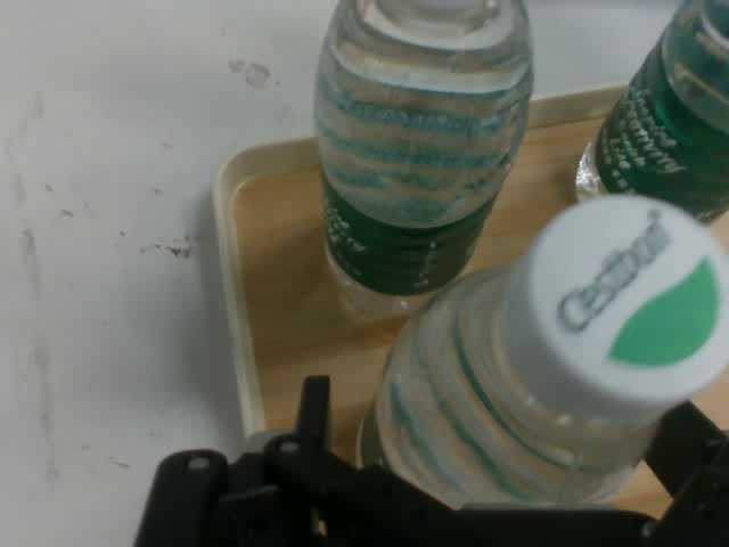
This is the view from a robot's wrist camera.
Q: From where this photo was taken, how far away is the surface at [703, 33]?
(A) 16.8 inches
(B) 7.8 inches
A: (B)
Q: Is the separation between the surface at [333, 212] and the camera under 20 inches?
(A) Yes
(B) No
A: (A)
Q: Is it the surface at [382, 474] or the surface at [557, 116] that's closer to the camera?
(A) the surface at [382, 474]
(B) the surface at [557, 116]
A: (A)
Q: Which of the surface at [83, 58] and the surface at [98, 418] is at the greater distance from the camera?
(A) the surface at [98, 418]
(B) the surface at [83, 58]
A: (B)
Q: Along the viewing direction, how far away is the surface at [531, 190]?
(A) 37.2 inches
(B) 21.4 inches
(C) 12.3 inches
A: (C)
